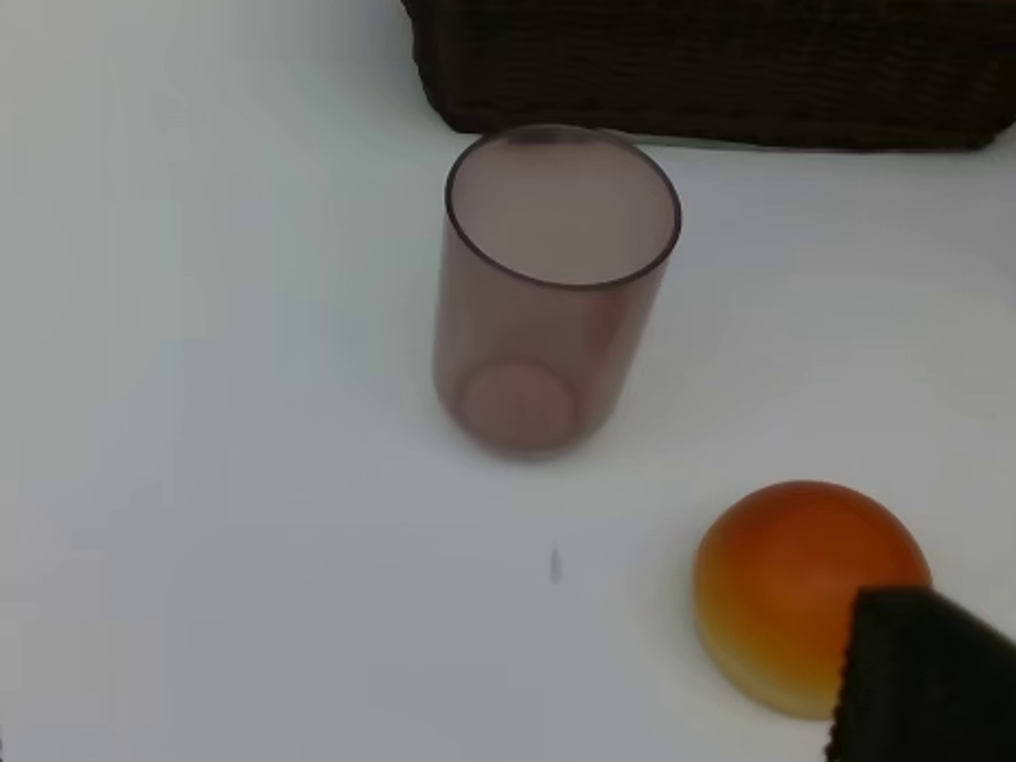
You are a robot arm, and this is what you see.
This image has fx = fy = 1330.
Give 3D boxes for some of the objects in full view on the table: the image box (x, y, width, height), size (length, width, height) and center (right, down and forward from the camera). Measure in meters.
- orange bread bun: [694, 482, 237, 236]; [0.058, 0.054, 0.047]; [0.082, 0.064, 0.419] m
- translucent brown cup: [434, 125, 247, 330]; [0.068, 0.065, 0.099]; [0.010, -0.022, 0.440] m

